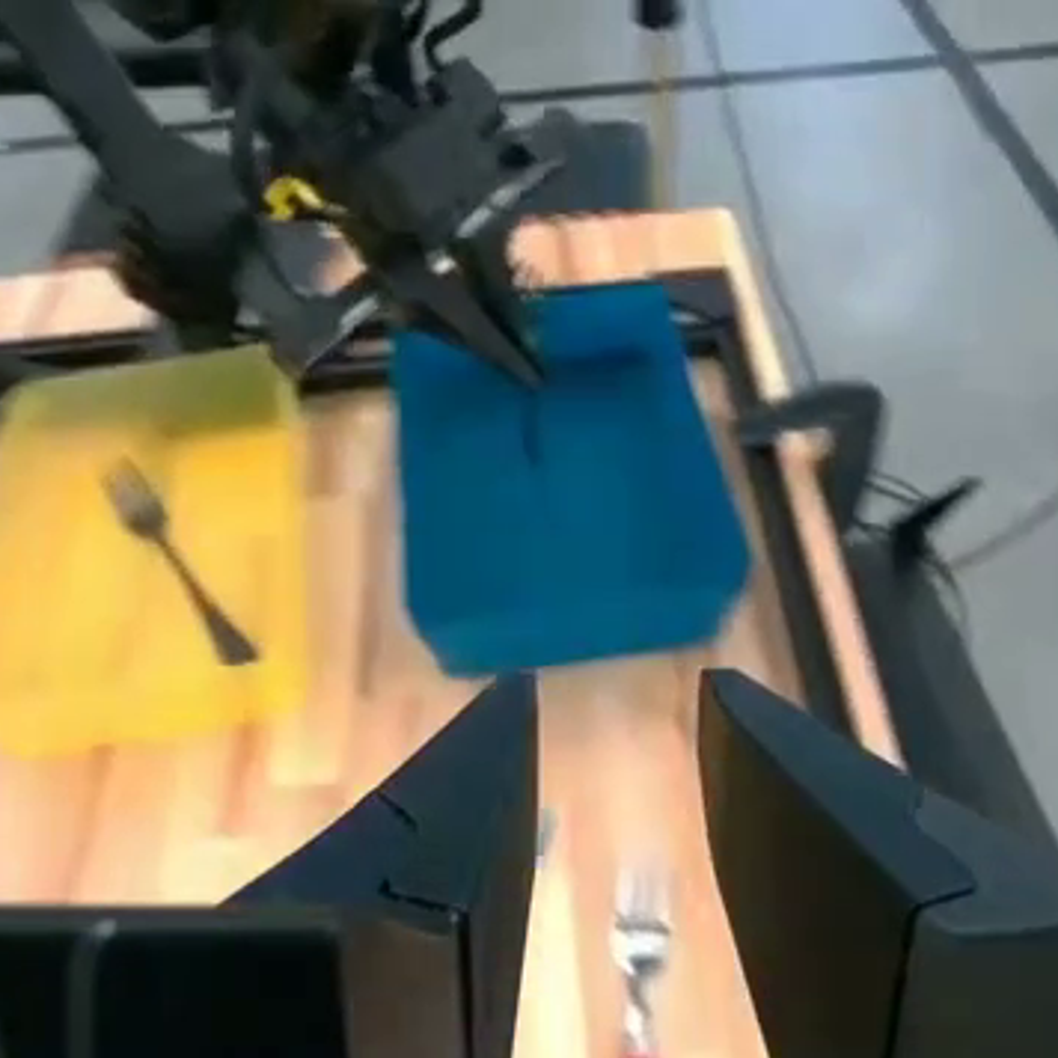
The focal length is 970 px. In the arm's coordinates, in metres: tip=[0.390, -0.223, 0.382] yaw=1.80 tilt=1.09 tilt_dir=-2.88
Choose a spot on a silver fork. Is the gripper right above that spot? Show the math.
Silver fork: pixel (640, 934)
Where the gripper would land: below the picture
Error right in the picture ~ 0.020 m
Error up in the picture ~ 0.106 m
Picture right, in the arm's axes = (cos(yaw), sin(yaw)) = (cos(1.80), sin(1.80)) = (-0.227, 0.974)
Picture up, in the arm's axes = (-sin(yaw), cos(yaw)) = (-0.974, -0.227)
Move = error right * picture right + error up * picture up = 0.020 * (-0.227, 0.974) + 0.106 * (-0.974, -0.227) = (-0.108, -0.005) m
Goal = tip + move = (0.390, -0.223) + (-0.108, -0.005) = (0.282, -0.228) m
Length of the move = sqrt((-0.108)**2 + (-0.005)**2) = 0.108 m
Lined up (within 0.02 m)? 0.108 >= 0.02, so no
